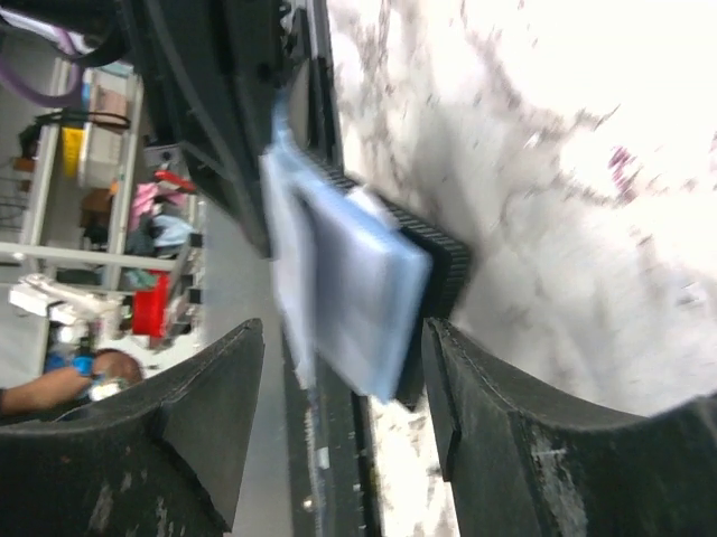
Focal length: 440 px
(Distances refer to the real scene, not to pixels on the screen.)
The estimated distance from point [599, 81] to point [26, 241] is 217.8cm.
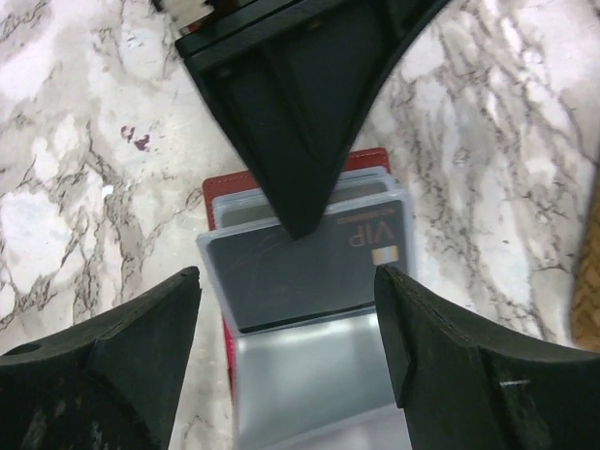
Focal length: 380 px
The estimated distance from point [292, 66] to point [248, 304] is 10.7cm.
